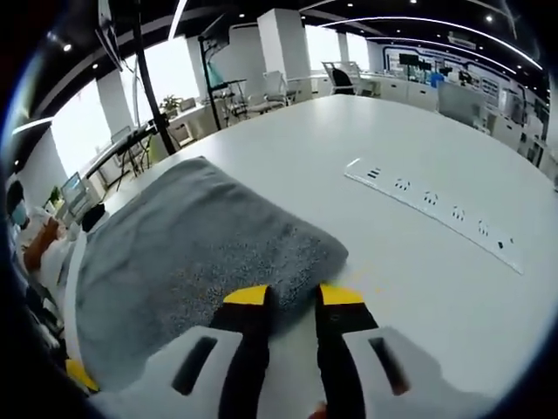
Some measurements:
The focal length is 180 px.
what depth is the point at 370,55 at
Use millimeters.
Its depth is about 4448 millimeters.

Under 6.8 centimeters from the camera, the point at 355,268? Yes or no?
No.

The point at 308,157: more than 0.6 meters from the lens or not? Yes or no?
No.

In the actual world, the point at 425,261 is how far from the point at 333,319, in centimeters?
I'd say 11.1 centimeters.

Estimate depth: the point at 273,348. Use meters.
Somewhere near 0.096 meters.

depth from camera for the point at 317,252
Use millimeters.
The depth is 141 millimeters.

